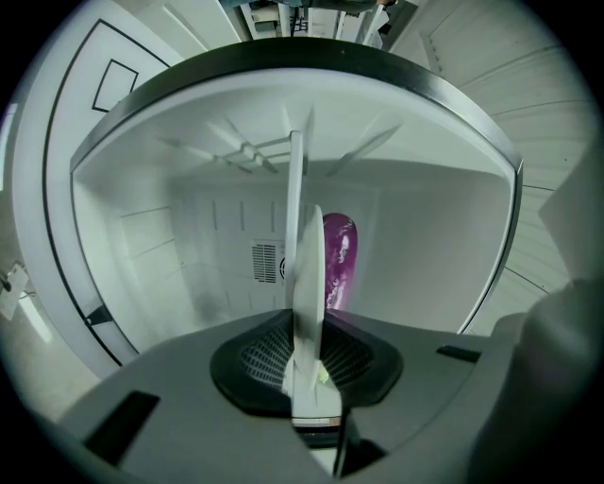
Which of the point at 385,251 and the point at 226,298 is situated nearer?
the point at 385,251

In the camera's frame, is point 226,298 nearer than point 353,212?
No

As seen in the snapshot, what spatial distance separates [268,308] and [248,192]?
0.253 m

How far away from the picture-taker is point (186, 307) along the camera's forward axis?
236 millimetres

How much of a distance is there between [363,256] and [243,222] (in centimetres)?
24.1

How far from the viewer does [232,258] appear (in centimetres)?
27.4

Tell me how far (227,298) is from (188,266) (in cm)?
11.7

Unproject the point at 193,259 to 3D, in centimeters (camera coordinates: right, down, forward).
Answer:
(-23.6, 4.3, 26.3)

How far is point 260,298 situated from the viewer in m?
0.298

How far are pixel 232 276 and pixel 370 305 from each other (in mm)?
298

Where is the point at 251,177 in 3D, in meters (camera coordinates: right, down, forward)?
(-0.084, -0.102, 0.215)

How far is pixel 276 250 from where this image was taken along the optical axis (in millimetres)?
262

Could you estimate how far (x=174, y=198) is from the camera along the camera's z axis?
202 millimetres

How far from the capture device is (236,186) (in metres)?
0.228

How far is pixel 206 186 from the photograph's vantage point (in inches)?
8.99

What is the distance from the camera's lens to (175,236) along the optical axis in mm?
215
